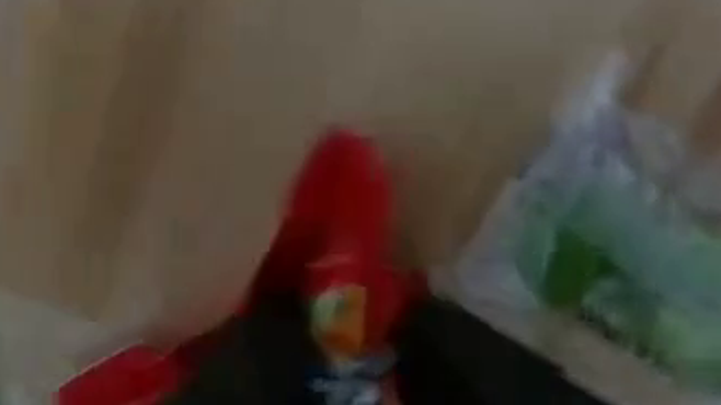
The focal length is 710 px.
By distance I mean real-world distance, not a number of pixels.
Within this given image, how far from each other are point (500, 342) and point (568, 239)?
2.4 cm

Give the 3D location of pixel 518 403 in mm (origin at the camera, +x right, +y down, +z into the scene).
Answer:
(15, 19, 70)

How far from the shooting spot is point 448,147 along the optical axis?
100mm

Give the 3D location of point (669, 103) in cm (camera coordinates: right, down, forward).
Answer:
(4.1, -1.3, 10.0)

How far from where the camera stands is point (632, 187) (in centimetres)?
10.4

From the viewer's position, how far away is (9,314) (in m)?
0.11

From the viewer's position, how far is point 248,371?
75 mm

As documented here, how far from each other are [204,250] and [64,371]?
0.03 meters

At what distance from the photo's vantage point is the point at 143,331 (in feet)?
0.36

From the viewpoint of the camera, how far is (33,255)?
0.338 feet

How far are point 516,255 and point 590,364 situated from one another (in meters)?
0.02

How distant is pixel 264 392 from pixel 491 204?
48 millimetres

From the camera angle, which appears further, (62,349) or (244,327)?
(62,349)

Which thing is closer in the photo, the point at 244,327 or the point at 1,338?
the point at 244,327

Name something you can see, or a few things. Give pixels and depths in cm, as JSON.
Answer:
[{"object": "red candy packet", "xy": [334, 235], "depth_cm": 9.3}]

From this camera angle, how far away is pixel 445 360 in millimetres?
82

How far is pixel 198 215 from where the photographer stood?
0.10m
